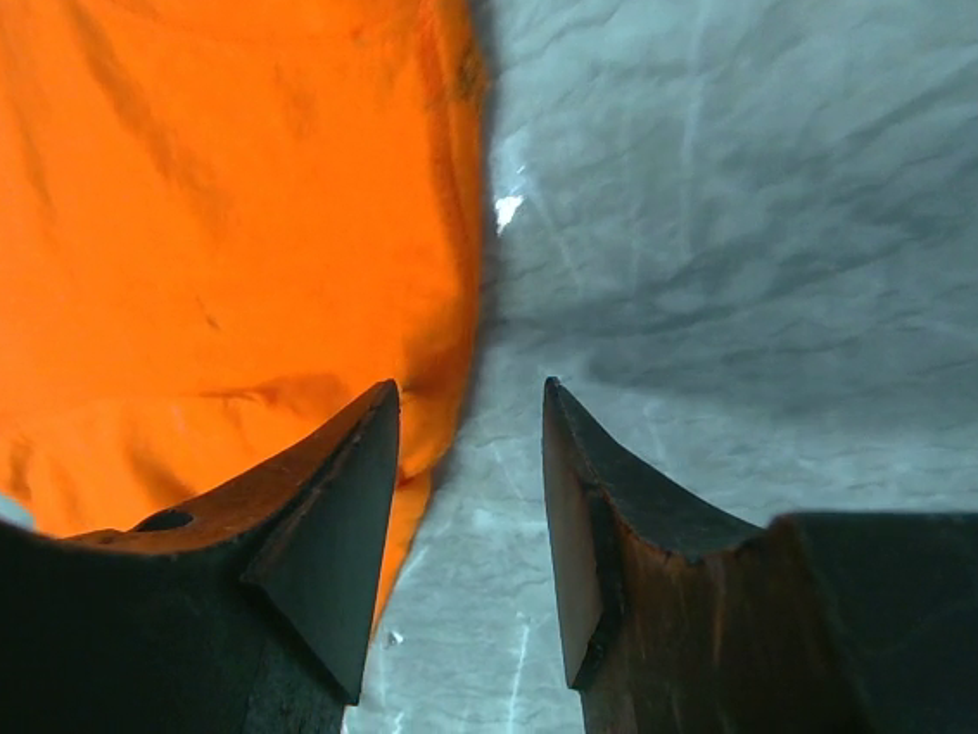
Figure out whether the orange cloth at (185,164) lies left or right of the hand.
left
What forward advance puts the fingertips level with the orange cloth at (185,164) (centimeters)? Just the number.
5.2
